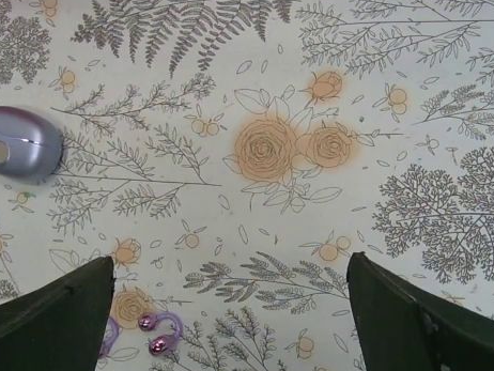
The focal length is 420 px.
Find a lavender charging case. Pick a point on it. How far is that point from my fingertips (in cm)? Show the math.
Where the fingertips would meet: pixel (230, 267), depth ~ 14.9 cm
Lavender charging case: pixel (14, 141), depth ~ 27.6 cm
Ahead = object depth - fingertip depth = 27.6 - 14.9 = 12.7 cm
Right of the fingertips ~ -14.4 cm
Down from the fingertips ~ -6.7 cm
Distance = sqrt(ahead**2 + right**2 + down**2) = sqrt(12.7**2 + (-14.4)**2 + (-6.7)**2) = 20.3 cm
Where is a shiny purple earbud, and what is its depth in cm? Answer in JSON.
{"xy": [164, 342], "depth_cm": 27.0}
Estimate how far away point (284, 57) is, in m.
0.28
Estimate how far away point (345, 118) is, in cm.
26.7
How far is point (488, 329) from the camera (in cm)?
8.3
